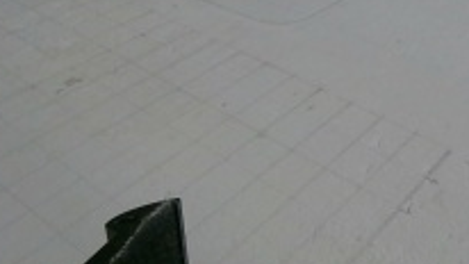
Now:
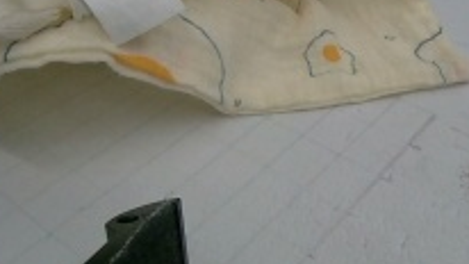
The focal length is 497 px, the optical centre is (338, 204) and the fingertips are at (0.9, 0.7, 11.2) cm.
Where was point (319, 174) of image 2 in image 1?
[341, 205]
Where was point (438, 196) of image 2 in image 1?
[454, 229]
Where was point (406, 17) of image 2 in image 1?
[422, 54]
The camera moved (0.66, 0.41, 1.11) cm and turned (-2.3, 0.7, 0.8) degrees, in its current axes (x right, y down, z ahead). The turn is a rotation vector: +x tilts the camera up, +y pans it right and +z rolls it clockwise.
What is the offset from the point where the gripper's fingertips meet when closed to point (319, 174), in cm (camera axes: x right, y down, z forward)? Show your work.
Match in image 1: (341, 205)
Lens distortion: small
With the camera's turn undone = (341, 205) rotated by (2.3, -0.7, -0.8) degrees = (335, 185)
Disparity in x = 335 - 319 = 16 px
Pixels from centre = 335 - 338 = -3 px
Depth = (focal length * move right - pixels from centre * move ahead) / disparity = (497 * 0.66 - (-3) * 1.11) / 16 = (328.02 - (-3.33)) / 16 = 331.35 / 16 = 20.7 cm
Right of the camera = (x - centre x) * depth / focal length = (319 - 338) * 20.7 / 497 = -0.8 cm
Down from the camera = (y - centre y) * depth / focal length = (174 - 204) * 20.7 / 497 = -1.2 cm
From the fingertips = (right, down, depth) - fingertips = (-0.8, -1.2, 20.7) - (0.9, 0.7, 11.2) = (-1.7, -1.9, 9.5) cm
Between the fingers? no
